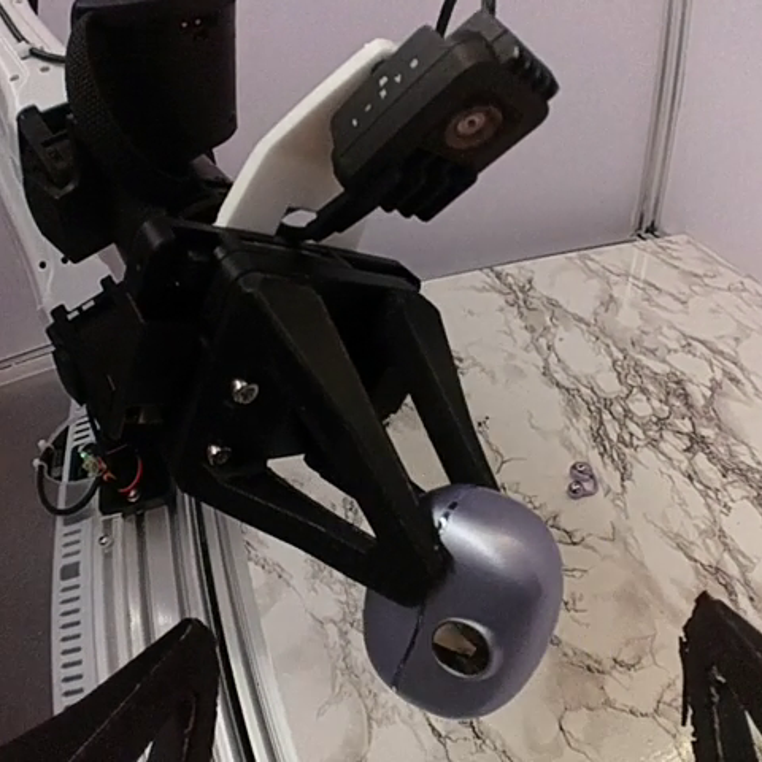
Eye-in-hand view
Approach-axis distance from fingertips to the single charging case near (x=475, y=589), please. Report lengths in inches.
Answer:
About 0.7 in.
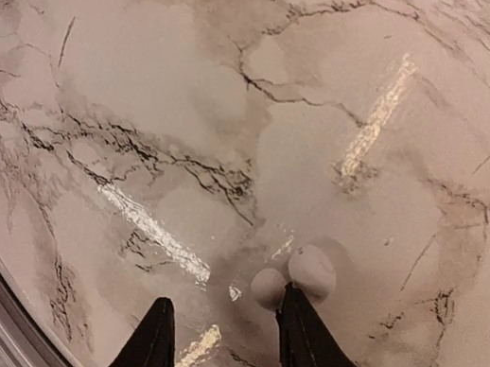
Approach-axis distance from fingertips to the small white earbud near (x=310, y=270), please. Report lengths in inches.
Answer:
About 0.5 in.
